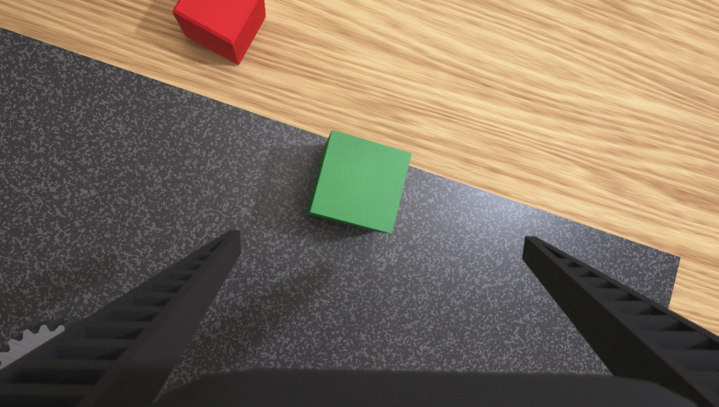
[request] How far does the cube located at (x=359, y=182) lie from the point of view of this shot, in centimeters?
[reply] 22.1cm
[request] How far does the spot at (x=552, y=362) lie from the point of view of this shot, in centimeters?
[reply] 27.8cm
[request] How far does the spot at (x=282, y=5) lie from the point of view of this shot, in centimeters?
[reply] 26.1cm
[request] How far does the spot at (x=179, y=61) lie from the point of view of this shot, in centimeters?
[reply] 25.0cm
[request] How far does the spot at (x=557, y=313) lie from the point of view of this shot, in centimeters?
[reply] 27.9cm
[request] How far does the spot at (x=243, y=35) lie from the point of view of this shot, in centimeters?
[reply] 23.4cm
